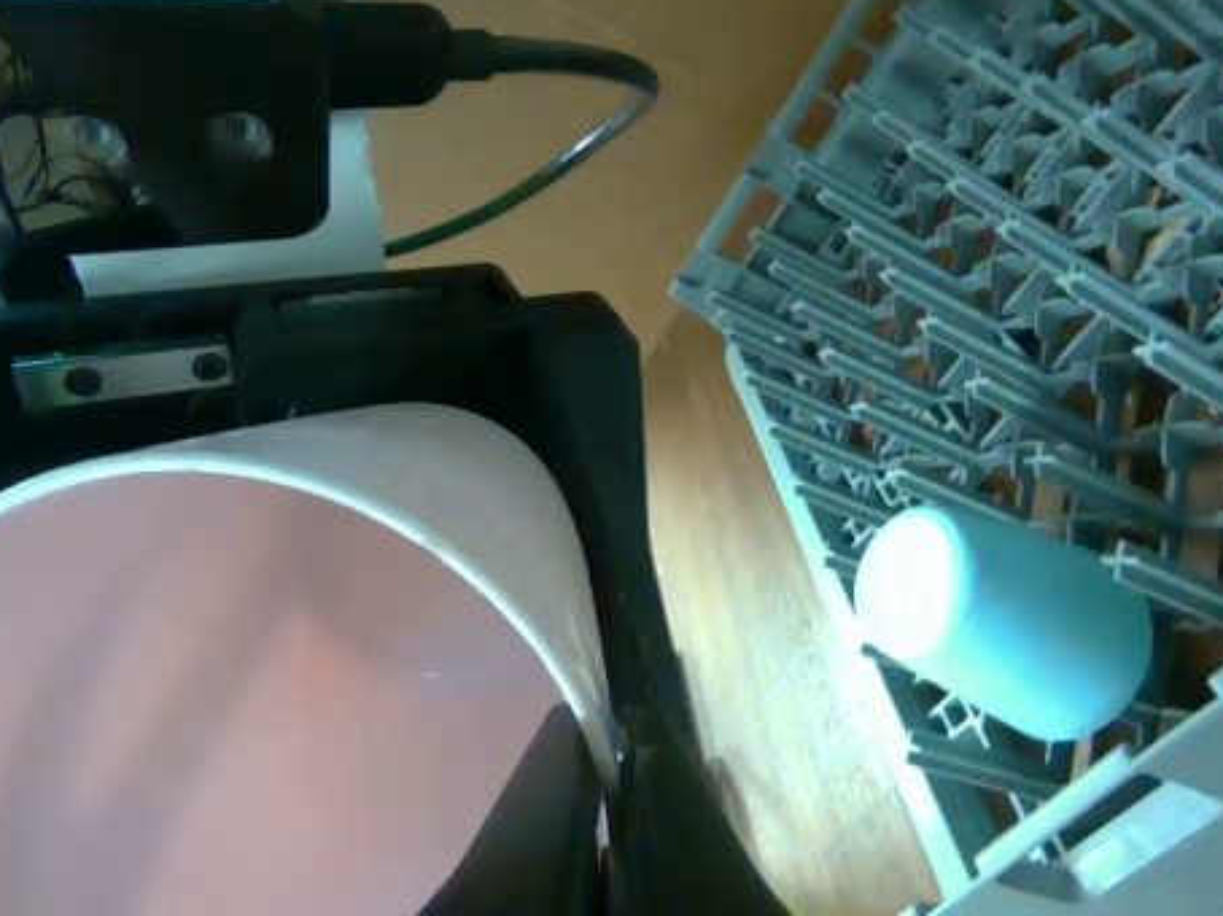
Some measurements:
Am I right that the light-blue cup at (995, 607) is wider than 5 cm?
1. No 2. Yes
2
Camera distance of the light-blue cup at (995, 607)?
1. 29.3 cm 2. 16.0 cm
1
